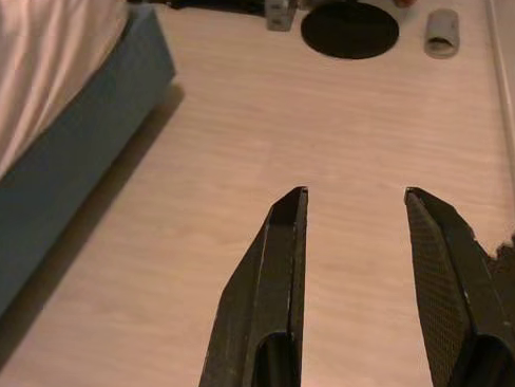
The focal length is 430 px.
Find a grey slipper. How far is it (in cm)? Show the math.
Location: (441, 38)
Edge pixels: (425, 33), (458, 33)
Size in pixels = 458 - 425 = 33 px
True size ≈ 10.5 cm
Depth = focal length · true size / size in pixels = 430 · 10.5 / 33 = 136.8 cm
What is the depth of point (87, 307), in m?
0.82
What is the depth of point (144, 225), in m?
0.93
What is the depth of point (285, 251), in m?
0.08
